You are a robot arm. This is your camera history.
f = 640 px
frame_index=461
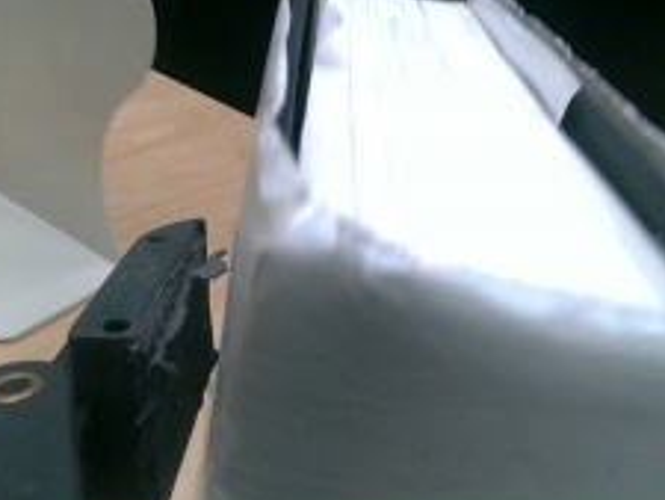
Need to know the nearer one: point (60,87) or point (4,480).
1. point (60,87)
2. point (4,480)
2
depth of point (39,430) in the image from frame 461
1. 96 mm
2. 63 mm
2
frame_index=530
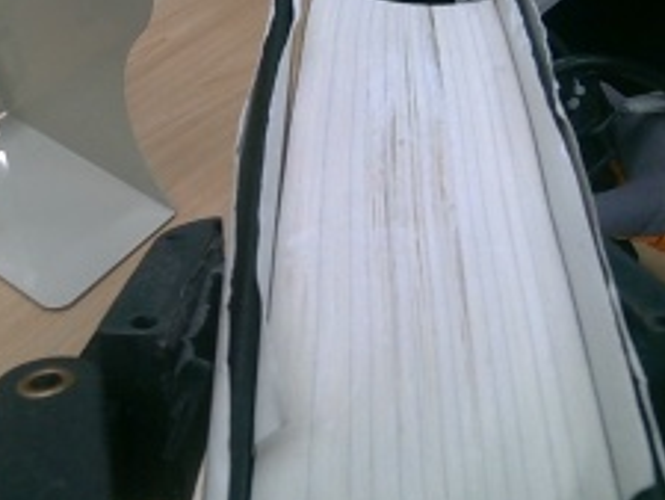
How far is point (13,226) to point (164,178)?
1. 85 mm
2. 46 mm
1
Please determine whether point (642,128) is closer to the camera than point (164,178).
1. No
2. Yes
2
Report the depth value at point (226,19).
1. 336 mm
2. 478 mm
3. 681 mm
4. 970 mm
2
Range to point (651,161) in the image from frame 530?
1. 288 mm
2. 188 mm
1
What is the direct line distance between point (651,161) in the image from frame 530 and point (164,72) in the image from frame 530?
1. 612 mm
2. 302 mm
2
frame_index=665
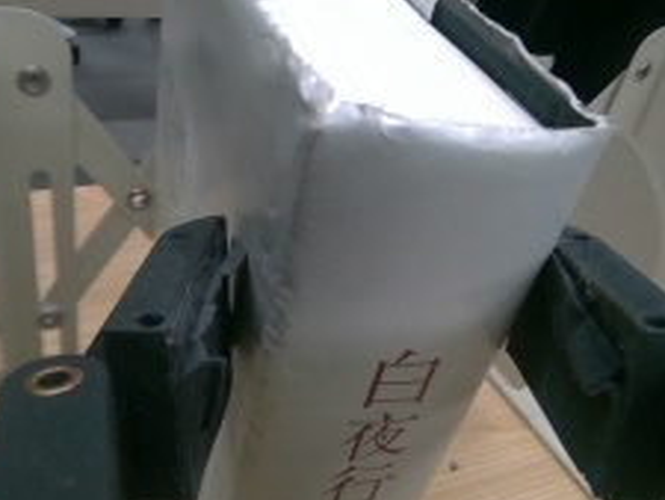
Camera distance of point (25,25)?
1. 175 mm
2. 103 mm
1
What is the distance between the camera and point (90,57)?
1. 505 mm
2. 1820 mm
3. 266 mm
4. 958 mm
2
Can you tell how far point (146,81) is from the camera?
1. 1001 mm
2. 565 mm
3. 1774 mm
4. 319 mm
3
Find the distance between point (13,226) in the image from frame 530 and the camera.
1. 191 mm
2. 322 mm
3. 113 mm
2
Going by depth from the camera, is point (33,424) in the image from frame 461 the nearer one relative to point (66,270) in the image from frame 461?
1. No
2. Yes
2
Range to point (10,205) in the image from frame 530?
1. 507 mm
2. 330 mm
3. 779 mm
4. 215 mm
2
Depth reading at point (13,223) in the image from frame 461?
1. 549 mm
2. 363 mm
2
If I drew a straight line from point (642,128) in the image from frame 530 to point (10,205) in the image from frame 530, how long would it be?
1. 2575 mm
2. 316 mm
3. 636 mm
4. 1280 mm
2
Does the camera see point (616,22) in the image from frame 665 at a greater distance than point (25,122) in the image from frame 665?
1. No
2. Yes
2
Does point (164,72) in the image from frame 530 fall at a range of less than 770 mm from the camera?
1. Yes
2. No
1
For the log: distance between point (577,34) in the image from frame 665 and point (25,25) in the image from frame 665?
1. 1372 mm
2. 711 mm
1
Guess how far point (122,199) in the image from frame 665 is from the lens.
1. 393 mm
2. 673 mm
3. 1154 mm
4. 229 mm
4
